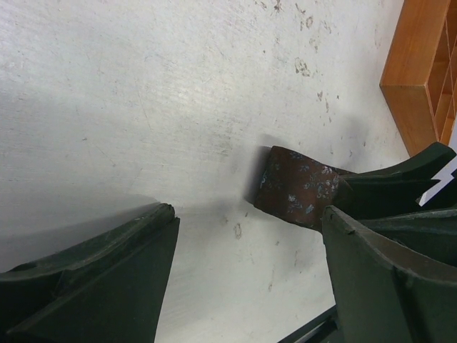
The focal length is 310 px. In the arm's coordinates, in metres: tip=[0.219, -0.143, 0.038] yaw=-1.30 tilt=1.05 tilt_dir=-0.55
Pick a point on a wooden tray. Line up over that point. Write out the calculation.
Wooden tray: at (438, 23)
Spot straight below the gripper: (201, 196)
Error right in the image ≈ 0.299 m
Error up in the image ≈ 0.131 m
Image right, in the arm's axes = (cos(yaw), sin(yaw)) = (cos(-1.30), sin(-1.30)) = (0.267, -0.964)
Image up, in the arm's axes = (-sin(yaw), cos(yaw)) = (0.964, 0.267)
Move = error right × image right + error up × image up = 0.299 × (0.267, -0.964) + 0.131 × (0.964, 0.267) = (0.206, -0.253) m
New position = tip + move = (0.219, -0.143) + (0.206, -0.253) = (0.425, -0.396) m
Length of the move = √(0.206² + (-0.253)²) = 0.326 m
Lined up to begin with (within 0.02 m)? 0.326 ≥ 0.02, so no
